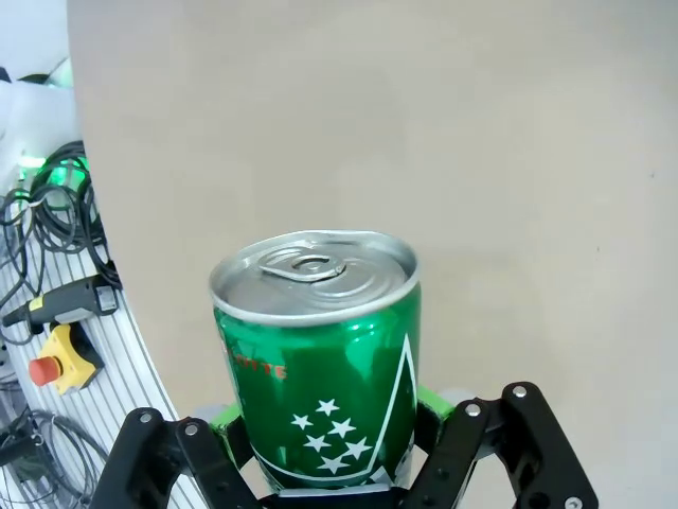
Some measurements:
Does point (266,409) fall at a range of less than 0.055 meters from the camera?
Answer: no
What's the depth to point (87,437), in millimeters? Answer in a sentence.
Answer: Relative to the camera, point (87,437) sits at a depth of 485 millimeters.
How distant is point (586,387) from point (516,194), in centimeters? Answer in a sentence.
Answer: Point (516,194) and point (586,387) sit about 14.6 centimeters from each other.
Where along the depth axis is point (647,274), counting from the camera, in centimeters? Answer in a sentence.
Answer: Seen from the camera, point (647,274) lies at a depth of 20.6 centimeters.
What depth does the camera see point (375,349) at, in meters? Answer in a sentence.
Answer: Seen from the camera, point (375,349) lies at a depth of 0.083 meters.
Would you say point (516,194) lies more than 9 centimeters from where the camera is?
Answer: yes
